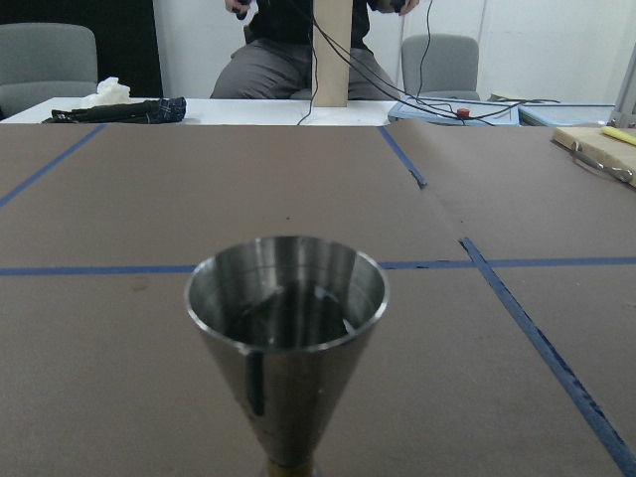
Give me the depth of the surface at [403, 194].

Depth: 467 mm.

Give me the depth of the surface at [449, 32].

Depth: 2441 mm.

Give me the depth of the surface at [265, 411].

Depth: 111 mm.

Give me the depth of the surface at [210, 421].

Depth: 217 mm.

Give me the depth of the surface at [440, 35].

Depth: 2043 mm.

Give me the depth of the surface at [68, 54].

Depth: 2067 mm.

